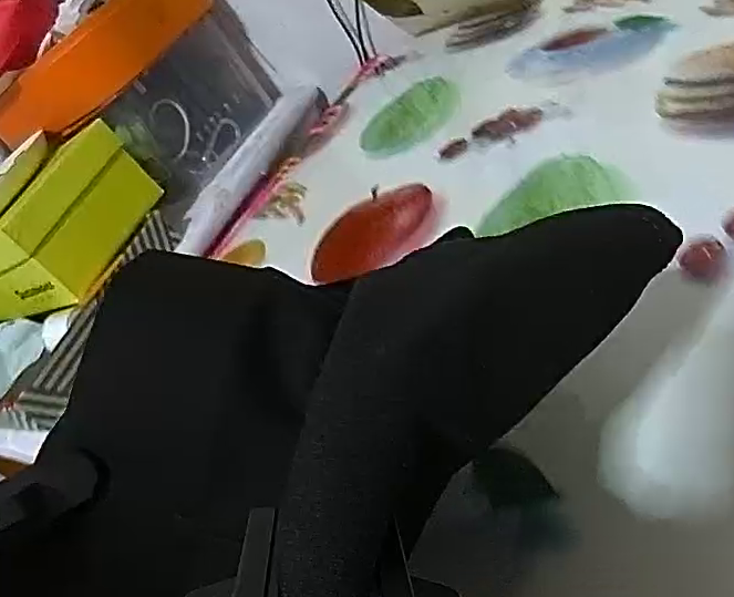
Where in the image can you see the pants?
(426, 336)

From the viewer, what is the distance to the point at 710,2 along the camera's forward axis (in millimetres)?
368

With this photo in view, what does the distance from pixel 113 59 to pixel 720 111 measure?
1.734 feet

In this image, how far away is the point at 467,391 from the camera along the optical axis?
13.2cm

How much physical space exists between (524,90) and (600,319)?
31.1 centimetres

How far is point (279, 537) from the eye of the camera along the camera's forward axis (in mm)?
107

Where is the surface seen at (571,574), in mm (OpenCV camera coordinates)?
(62, 80, 183)

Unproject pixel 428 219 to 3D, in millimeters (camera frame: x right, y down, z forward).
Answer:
(34, -43, 369)

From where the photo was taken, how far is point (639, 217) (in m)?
0.154

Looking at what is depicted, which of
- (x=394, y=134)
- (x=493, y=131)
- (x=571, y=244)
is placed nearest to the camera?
(x=571, y=244)

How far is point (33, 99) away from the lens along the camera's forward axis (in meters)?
0.631

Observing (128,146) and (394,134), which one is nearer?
(394,134)

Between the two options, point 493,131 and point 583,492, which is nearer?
point 583,492

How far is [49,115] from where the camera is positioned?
2.119 feet

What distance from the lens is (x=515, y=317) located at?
5.37 inches

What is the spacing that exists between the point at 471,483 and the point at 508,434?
0.023 metres

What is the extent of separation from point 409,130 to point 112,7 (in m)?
0.337

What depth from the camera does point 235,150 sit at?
0.720 meters
